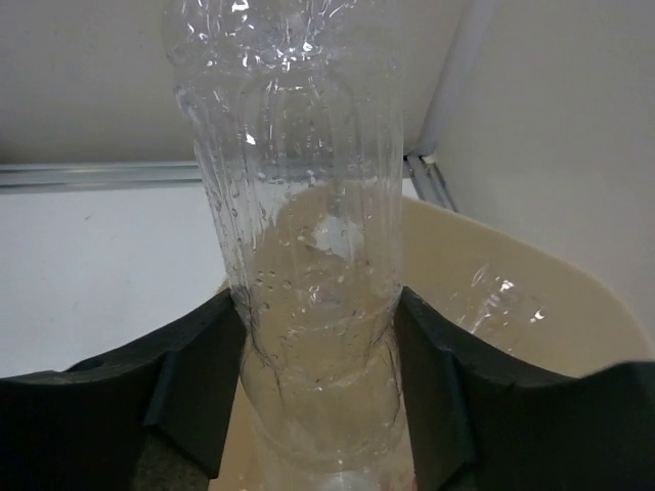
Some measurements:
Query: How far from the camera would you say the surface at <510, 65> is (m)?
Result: 0.476
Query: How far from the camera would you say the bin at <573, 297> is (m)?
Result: 0.207
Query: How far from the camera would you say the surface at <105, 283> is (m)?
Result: 0.453
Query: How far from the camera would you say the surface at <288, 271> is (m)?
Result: 0.138
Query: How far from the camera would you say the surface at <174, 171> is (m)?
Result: 0.583
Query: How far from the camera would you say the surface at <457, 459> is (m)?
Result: 0.069
